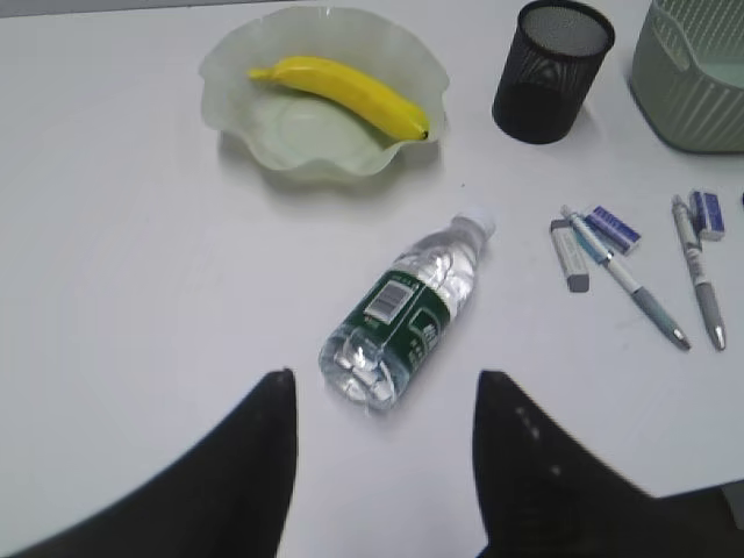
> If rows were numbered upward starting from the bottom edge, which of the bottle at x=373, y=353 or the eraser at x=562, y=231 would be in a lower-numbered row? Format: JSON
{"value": "the bottle"}
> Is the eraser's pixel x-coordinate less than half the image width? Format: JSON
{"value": "no"}
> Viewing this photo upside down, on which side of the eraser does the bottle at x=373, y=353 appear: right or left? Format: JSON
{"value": "right"}
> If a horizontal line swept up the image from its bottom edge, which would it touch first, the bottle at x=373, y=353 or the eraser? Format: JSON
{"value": "the bottle"}
